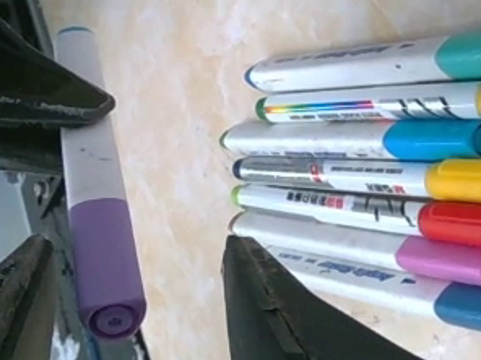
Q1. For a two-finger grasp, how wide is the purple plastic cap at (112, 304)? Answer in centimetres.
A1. 1.1 cm wide.

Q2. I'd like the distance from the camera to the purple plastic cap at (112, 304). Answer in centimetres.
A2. The purple plastic cap at (112, 304) sits about 12.4 cm away.

